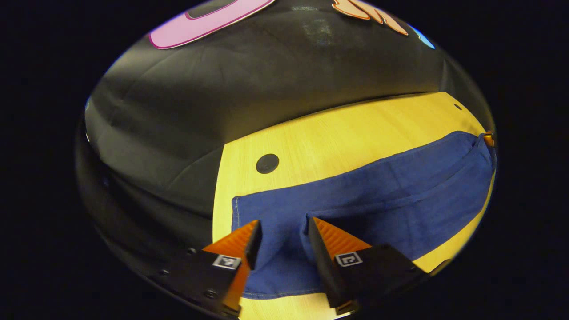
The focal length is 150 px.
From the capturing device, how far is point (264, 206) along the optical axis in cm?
21.9

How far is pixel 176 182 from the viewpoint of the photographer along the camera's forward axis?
1.386 ft

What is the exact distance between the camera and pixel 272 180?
0.833ft

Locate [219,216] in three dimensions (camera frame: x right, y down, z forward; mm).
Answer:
(-123, 114, 234)

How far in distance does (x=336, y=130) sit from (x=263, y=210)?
0.752 feet

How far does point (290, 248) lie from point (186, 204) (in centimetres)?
45.0

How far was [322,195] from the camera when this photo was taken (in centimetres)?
20.3

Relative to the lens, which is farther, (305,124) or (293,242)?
(305,124)

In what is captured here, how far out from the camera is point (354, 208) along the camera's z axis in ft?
0.548

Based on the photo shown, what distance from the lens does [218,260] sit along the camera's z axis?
0.217ft

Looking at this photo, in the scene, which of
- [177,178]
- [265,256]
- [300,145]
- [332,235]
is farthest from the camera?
[177,178]

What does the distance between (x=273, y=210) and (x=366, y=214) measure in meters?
0.137

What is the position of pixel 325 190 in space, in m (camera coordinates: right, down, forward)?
(0.061, 0.047, 0.205)

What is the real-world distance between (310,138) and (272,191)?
0.484 ft

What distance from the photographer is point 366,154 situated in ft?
0.722

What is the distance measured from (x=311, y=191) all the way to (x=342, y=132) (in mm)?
157

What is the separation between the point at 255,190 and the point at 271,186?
0.032 m

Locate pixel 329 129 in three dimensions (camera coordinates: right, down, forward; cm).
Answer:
(9.6, -8.4, 28.9)

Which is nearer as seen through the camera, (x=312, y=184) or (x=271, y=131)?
(x=312, y=184)

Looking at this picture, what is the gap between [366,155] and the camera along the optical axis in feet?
0.721

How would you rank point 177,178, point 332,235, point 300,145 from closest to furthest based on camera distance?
1. point 332,235
2. point 300,145
3. point 177,178

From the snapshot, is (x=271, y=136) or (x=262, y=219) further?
(x=271, y=136)

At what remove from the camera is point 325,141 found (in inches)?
10.76
